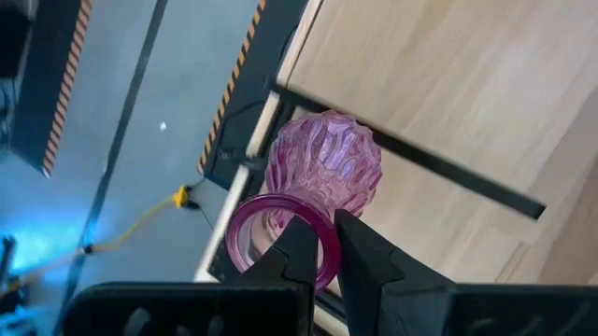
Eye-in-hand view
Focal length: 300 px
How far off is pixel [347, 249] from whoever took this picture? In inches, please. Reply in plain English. The camera sees pixel [347, 249] at a depth of 3.1in.
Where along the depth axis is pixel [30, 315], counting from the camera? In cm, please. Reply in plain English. In camera coordinates, pixel [30, 315] has a depth of 210.0cm.
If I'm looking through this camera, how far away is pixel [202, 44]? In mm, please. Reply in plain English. Relative to the camera, pixel [202, 44] sits at a depth of 1473mm.
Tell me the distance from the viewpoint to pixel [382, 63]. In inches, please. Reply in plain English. Measured from the camera, pixel [382, 63] is 9.0in away.
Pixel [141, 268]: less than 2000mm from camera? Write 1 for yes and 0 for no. 1
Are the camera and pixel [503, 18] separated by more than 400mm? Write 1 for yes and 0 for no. 0
